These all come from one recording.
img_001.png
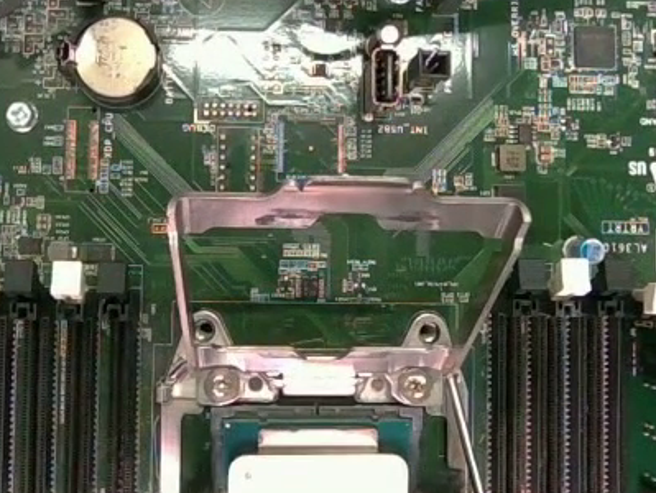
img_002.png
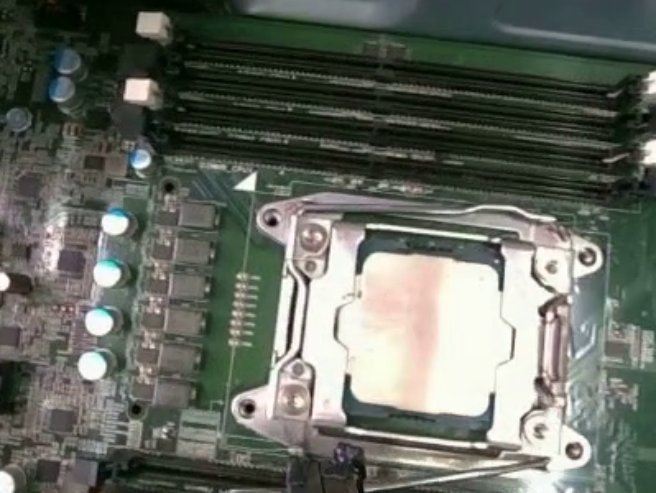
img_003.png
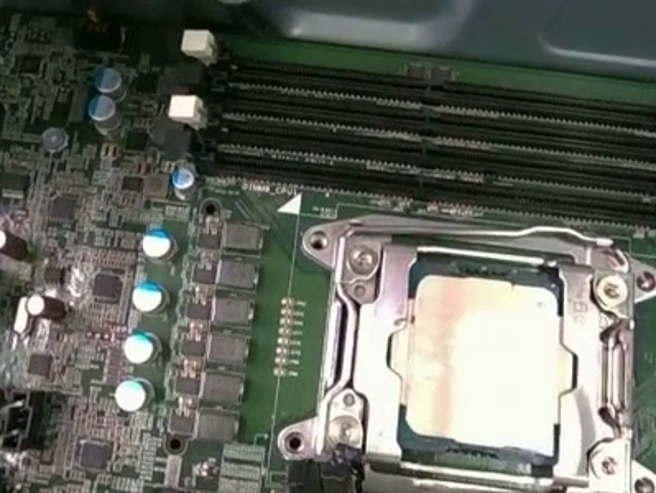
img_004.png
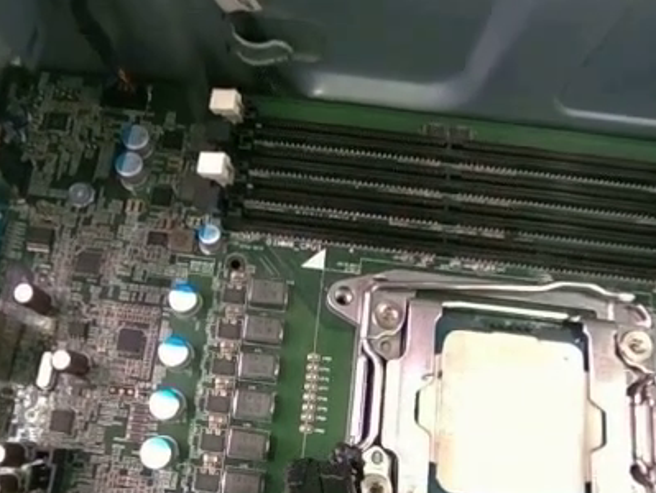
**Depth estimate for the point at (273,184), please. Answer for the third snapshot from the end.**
Around 197 mm.

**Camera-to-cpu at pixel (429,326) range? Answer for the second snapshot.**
Around 187 mm.

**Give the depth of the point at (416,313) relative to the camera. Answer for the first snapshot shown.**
Around 167 mm.

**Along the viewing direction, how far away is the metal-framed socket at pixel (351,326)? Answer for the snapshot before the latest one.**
Around 180 mm.

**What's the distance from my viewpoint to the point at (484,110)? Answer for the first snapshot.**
Around 170 mm.

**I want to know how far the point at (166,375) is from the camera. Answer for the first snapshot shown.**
Around 157 mm.

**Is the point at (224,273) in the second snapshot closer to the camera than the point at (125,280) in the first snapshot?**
No.

